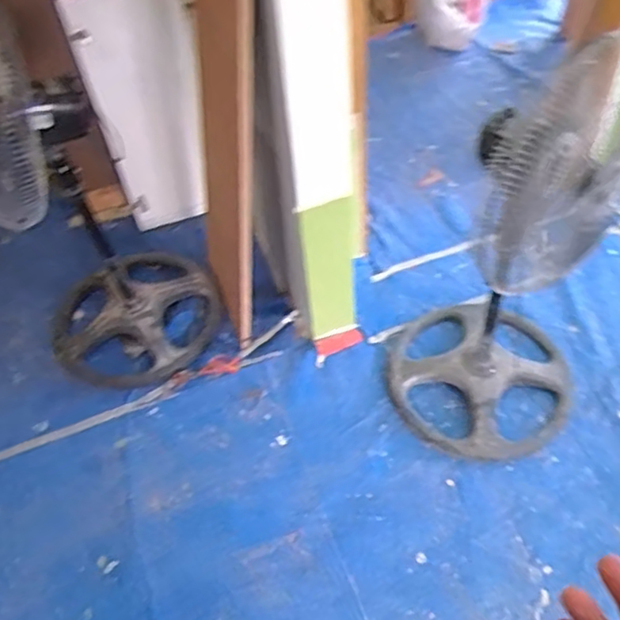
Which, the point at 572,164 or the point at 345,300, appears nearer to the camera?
the point at 572,164

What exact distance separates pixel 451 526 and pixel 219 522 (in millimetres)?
543

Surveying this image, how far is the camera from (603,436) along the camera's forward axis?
1539 mm

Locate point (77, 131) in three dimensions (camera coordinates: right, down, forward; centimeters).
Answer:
(-51.1, -39.4, 138.7)

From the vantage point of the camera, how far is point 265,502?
4.966 feet

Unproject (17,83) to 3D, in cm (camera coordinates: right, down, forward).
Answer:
(-57.3, -44.4, 123.7)

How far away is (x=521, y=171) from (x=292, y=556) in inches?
38.24

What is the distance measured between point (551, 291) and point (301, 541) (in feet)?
3.237

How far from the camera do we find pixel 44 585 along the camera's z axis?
1.454 meters

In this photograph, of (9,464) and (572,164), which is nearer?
(572,164)

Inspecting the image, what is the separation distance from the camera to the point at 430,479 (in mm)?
1511

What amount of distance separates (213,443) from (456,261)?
907mm

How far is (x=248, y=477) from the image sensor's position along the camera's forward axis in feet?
5.109

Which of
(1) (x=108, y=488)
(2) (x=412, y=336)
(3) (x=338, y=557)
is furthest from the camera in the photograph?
(2) (x=412, y=336)

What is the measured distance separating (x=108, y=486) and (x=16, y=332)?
0.603 metres

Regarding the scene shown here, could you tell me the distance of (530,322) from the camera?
67.83 inches

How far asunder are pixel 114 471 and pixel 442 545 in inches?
32.33

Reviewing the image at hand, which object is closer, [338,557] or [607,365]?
[338,557]

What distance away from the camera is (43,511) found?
5.155ft

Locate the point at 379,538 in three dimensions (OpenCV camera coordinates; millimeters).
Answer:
(162, 528, 1443)

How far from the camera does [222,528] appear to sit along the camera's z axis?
1.477 m

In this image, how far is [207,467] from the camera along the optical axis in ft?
5.167

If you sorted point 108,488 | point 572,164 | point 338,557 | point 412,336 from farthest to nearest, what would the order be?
point 412,336 → point 108,488 → point 338,557 → point 572,164
